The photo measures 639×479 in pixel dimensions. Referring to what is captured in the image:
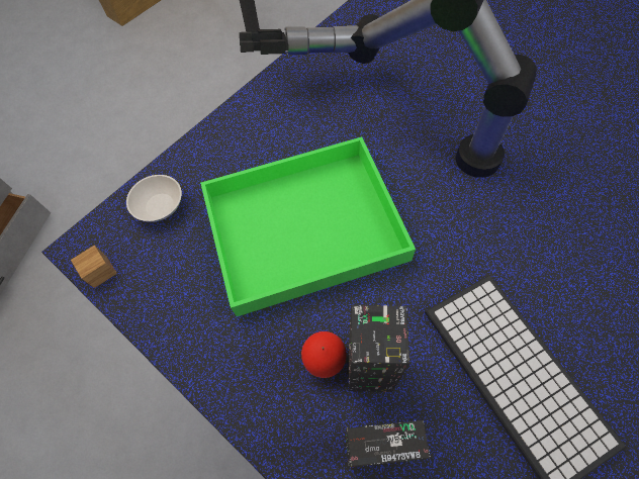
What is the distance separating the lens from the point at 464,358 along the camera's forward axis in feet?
2.247

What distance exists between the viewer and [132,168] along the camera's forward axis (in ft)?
5.974

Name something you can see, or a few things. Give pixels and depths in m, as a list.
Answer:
- cube [93,266]: 0.753 m
- tray [303,225]: 0.819 m
- box [377,347]: 0.508 m

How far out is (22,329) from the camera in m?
1.519

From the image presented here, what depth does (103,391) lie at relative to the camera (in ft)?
4.633

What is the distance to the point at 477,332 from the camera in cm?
69.9

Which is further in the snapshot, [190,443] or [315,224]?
[190,443]

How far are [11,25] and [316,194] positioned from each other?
7.742 feet

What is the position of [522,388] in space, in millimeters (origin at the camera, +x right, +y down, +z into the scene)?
(301, 221, 658)

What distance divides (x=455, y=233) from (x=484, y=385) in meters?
0.266

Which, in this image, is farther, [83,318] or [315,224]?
[83,318]

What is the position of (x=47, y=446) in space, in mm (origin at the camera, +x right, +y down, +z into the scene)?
(-825, 626, 1345)

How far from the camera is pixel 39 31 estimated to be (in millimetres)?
2250

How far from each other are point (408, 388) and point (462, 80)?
0.673 meters

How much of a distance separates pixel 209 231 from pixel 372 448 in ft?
1.614

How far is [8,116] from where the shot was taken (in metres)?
1.986

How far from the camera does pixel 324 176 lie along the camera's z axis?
86.8cm

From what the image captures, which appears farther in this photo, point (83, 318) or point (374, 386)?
point (83, 318)
